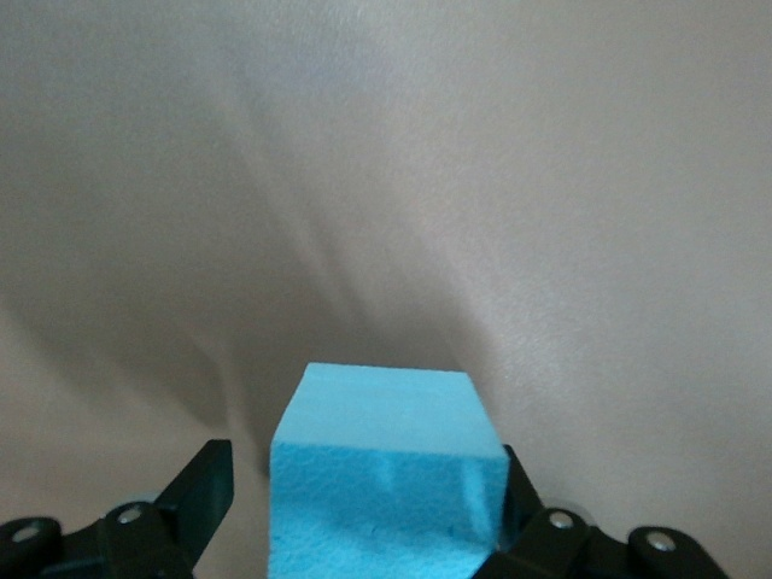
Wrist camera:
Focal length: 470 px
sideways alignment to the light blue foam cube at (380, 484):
right 0.8 centimeters
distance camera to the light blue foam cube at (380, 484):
11.0 centimeters
